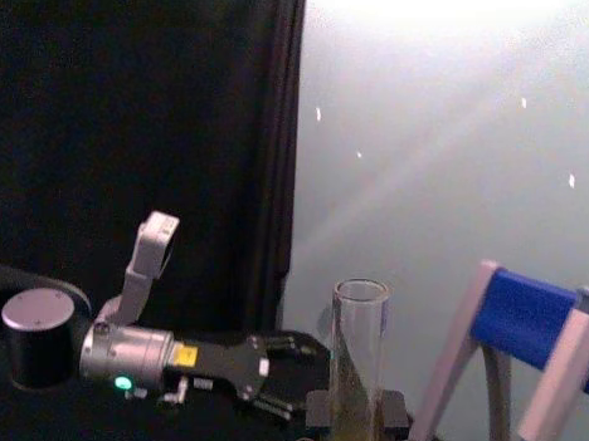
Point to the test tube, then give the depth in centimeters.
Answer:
(359, 363), 13.7 centimeters

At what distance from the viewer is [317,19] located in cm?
108.2

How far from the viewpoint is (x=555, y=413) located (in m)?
0.33

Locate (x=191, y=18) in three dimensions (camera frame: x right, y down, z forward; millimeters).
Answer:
(-208, -415, 1058)

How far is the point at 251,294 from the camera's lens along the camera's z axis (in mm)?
1153

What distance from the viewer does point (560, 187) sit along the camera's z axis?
0.51m

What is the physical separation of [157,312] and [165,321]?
0.03 meters

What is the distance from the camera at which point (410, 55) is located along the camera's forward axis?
0.77 metres

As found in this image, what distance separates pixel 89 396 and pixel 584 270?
618 mm

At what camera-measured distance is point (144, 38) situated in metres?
1.02

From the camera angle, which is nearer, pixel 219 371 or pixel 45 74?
pixel 219 371

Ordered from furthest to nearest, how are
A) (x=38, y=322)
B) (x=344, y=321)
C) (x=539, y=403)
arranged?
(x=38, y=322), (x=539, y=403), (x=344, y=321)

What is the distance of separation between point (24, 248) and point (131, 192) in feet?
0.72

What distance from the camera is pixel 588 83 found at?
0.49 m

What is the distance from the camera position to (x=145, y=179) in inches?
41.14

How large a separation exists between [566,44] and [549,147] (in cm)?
10.9

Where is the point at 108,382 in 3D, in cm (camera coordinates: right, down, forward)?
(-17.4, 15.3, 47.1)

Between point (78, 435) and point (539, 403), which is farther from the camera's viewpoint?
point (78, 435)
